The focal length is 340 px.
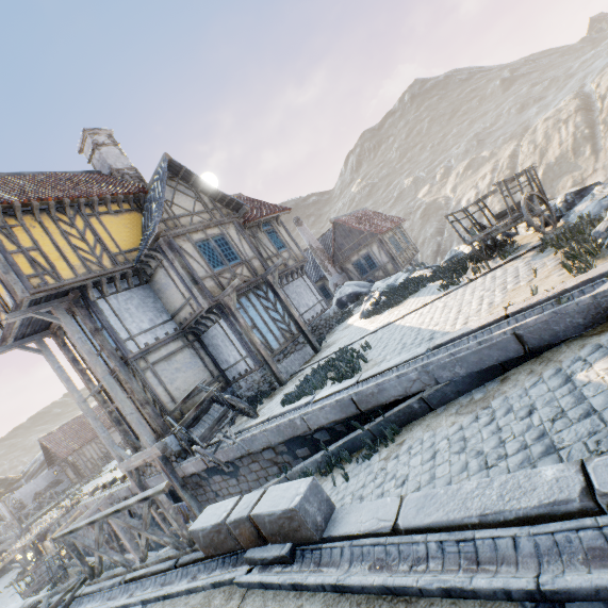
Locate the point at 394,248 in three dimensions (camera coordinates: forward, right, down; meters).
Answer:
(25.83, 6.78, -4.14)

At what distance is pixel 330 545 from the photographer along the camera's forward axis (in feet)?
10.4

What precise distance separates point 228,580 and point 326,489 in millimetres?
3503

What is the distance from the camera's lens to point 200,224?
13.8 meters

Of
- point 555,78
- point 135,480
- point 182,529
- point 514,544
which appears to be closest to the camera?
point 514,544

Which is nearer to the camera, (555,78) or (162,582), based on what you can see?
(162,582)

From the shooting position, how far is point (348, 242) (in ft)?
85.5

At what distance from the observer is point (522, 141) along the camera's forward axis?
172 feet

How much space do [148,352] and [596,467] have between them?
12645mm

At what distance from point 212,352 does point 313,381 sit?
259 inches

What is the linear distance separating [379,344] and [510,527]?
22.9 feet

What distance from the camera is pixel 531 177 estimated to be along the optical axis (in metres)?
9.12

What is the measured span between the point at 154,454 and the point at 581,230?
42.7 feet

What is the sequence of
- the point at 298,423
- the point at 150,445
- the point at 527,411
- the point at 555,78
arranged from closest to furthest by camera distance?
the point at 527,411, the point at 298,423, the point at 150,445, the point at 555,78

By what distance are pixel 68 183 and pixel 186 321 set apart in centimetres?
752

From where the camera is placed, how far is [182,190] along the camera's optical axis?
1409 cm

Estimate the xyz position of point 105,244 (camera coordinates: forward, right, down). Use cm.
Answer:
(1258, -738, -221)

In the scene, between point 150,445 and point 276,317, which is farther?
point 276,317

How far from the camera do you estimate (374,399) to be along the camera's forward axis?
6552mm

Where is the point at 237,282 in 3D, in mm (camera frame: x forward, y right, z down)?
(11826, -2308, -733)

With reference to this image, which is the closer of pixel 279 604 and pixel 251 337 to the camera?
pixel 279 604

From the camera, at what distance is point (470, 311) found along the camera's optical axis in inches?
280

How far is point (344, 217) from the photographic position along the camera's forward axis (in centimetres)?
2716
